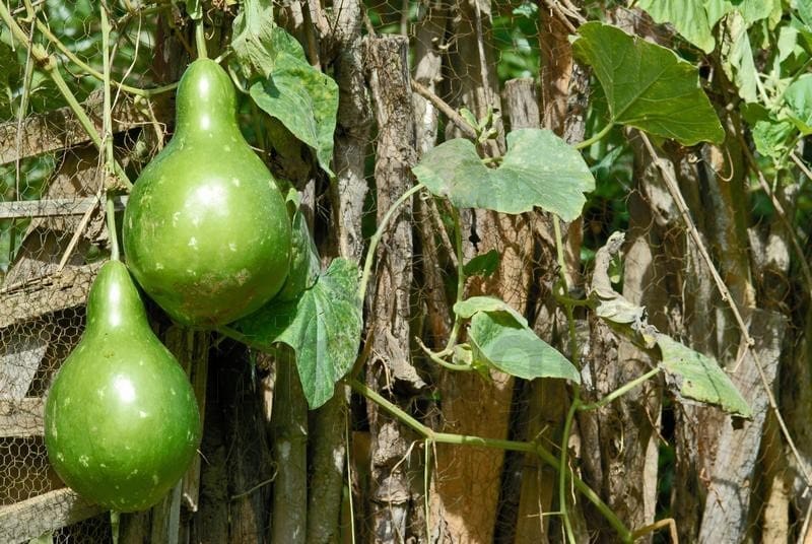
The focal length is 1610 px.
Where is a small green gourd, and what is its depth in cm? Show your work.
Position in the image: (120, 405)
Edges: (114, 261), (126, 511)
Apparent span = sqrt((126 - 114)**2 + (511 - 261)**2) = 250 px
Physical span ~ 23.1 cm
Distance from the camera = focal length * physical span / apparent span = 1610 * 23.1 / 250 = 148.8 cm
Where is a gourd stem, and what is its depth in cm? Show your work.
Position in the image: (112, 227)
Edges: (109, 192), (115, 260)
Apparent span = sqrt((115 - 109)**2 + (260 - 192)**2) = 68 px
Physical span ~ 6.7 cm
Distance from the camera = focal length * physical span / apparent span = 1610 * 6.7 / 68 = 158.6 cm
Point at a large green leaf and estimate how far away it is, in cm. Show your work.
Position in the image: (514, 178)
Edges: (412, 170), (593, 180)
Apparent span = sqrt((593 - 412)**2 + (180 - 170)**2) = 181 px
Physical span ~ 19.5 cm
Distance from the camera = focal length * physical span / apparent span = 1610 * 19.5 / 181 = 173.5 cm
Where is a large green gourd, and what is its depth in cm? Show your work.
Position in the image: (207, 213)
Edges: (203, 59), (211, 325)
Apparent span = sqrt((211 - 203)**2 + (325 - 59)**2) = 266 px
Physical span ~ 24.6 cm
Distance from the camera = focal length * physical span / apparent span = 1610 * 24.6 / 266 = 148.9 cm
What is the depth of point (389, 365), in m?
1.870
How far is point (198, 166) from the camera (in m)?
1.481
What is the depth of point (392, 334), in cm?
189.6
